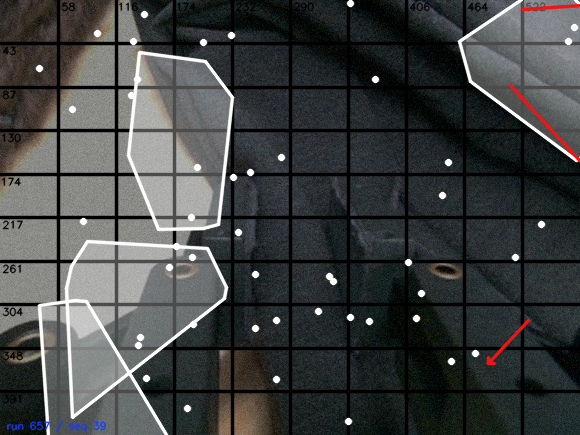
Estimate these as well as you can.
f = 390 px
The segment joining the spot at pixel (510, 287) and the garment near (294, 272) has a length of 5.5 cm.
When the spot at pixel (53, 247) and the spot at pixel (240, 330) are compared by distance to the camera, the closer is the spot at pixel (240, 330).
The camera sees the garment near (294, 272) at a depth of 9.5 cm.
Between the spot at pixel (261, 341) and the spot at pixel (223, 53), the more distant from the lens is the spot at pixel (223, 53).
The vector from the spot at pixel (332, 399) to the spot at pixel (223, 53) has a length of 11.1 cm.
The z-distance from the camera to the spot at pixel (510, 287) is 10.2 cm.
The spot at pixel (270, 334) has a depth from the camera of 8.9 cm.
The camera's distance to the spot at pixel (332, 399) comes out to 8.4 cm.
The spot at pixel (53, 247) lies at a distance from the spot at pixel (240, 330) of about 7.1 cm.
